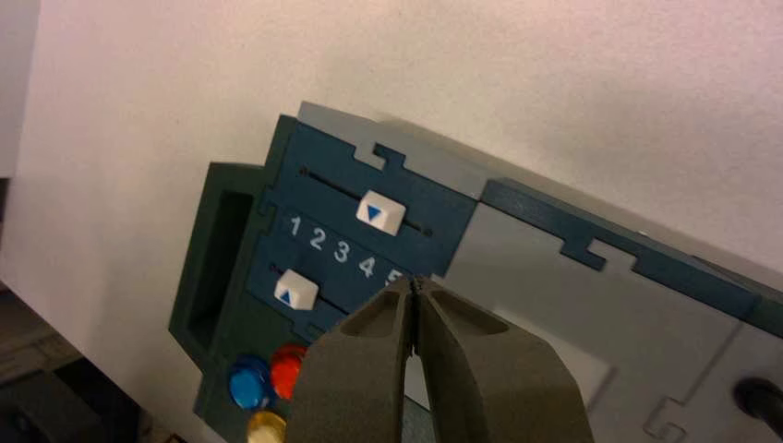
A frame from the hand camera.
**Planning a pinch grasp: is the top slider narrower than the 4 centimetres finger gap?**
yep

**Estimate the camera's range to the top slider.**
16.7 centimetres

